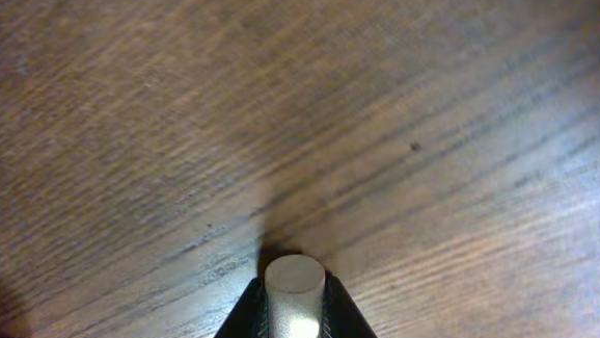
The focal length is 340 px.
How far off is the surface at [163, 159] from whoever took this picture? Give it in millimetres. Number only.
88

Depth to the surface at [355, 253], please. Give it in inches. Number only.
3.6

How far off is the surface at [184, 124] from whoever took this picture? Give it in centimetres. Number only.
8.4

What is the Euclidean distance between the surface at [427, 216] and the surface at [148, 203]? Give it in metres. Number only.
0.075

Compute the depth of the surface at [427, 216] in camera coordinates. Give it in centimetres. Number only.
8.7

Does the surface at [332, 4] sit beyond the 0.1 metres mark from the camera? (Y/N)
N

